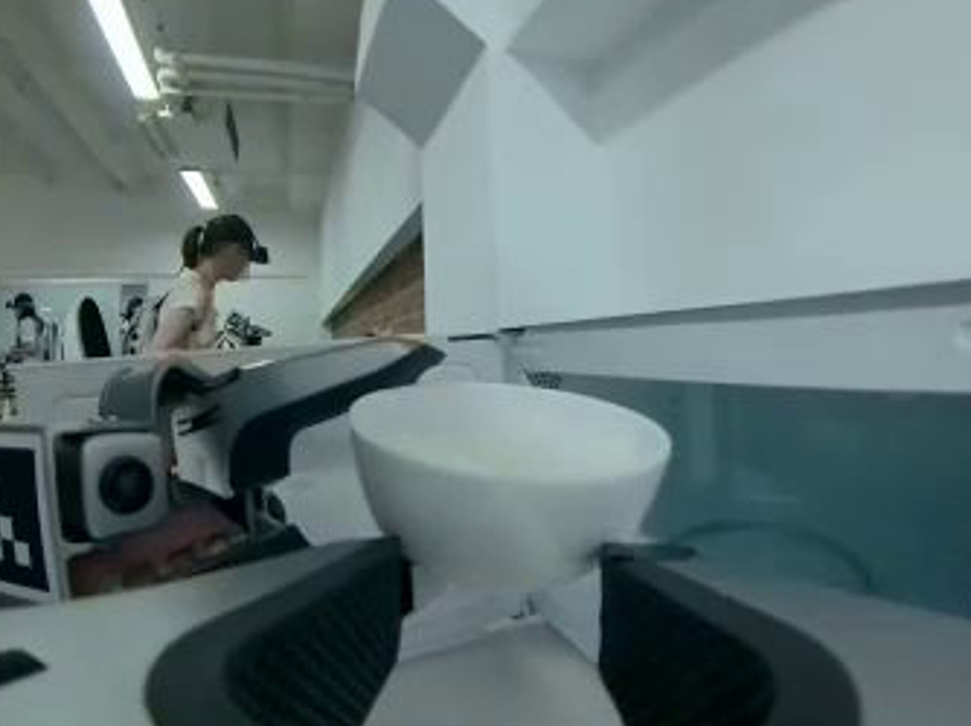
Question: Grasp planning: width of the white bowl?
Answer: 79 millimeters

